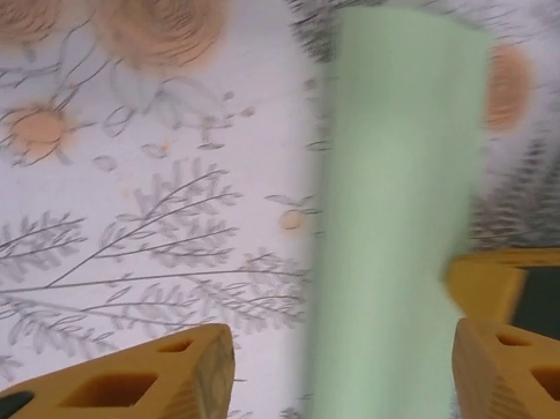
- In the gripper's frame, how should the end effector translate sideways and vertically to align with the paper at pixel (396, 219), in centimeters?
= 2.4 to the right, 3.1 down
